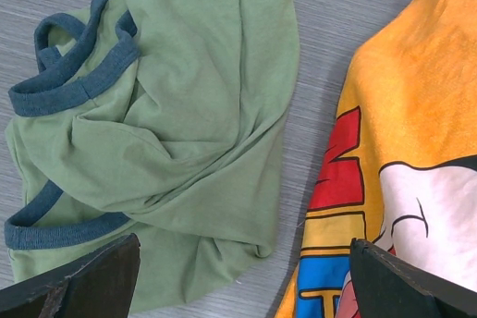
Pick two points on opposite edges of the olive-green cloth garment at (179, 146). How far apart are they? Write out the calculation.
Actual size ≈ 22.1 cm
Opposite edges: (7, 143), (282, 149)
Size in pixels = √((282 − 7)² + (149 − 143)²) = 275 px
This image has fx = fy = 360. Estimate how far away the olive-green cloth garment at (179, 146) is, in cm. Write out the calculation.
Distance = focal length × actual size / size in pixels = 360 × 22.1 / 275 = 28.9 cm
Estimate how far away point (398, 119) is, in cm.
23.6
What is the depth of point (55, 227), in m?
0.266
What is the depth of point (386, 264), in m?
0.111
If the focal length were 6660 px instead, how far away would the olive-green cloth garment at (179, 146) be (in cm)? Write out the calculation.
Distance = focal length × actual size / size in pixels = 6660 × 22.1 / 275 = 535.2 cm
